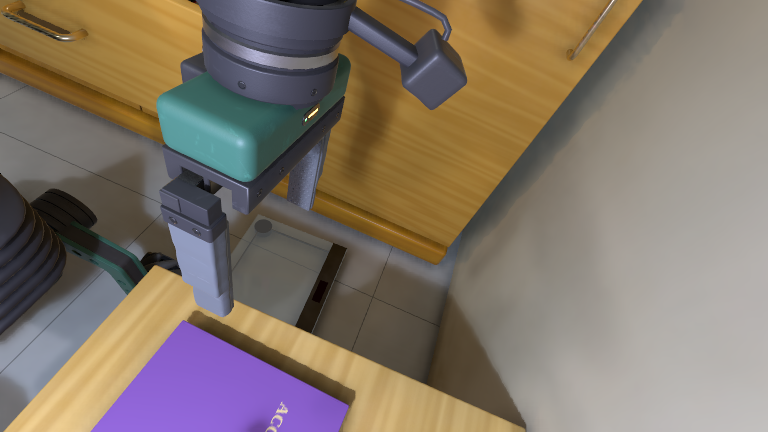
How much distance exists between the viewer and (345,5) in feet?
0.482

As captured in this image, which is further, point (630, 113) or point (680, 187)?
point (630, 113)

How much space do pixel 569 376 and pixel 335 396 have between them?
260 millimetres

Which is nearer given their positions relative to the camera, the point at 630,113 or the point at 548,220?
the point at 630,113

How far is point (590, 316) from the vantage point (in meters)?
0.398

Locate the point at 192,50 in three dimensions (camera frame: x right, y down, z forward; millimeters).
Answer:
(-231, -200, 424)

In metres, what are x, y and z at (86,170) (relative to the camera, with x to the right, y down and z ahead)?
(-0.813, -0.124, 0.958)

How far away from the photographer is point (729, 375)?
0.240m

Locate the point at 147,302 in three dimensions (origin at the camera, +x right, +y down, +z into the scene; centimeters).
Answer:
(-26.2, 9.6, 38.9)

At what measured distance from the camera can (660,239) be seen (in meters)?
0.348

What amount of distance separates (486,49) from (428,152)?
25.2 cm

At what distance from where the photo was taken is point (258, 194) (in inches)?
6.91

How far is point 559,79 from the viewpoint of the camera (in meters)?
0.595

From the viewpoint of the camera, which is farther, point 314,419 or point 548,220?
point 548,220

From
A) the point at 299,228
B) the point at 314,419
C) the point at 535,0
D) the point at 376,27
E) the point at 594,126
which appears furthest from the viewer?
the point at 299,228

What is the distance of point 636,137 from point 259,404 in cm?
54.7

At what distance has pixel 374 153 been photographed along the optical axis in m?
0.848

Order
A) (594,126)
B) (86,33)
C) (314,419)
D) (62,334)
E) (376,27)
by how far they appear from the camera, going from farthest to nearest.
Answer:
1. (62,334)
2. (594,126)
3. (86,33)
4. (314,419)
5. (376,27)

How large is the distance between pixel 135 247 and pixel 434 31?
0.969m

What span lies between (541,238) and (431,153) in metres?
0.311

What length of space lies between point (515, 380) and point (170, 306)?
17.80 inches

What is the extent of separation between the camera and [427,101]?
0.173m

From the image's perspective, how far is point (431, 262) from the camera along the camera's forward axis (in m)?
1.056
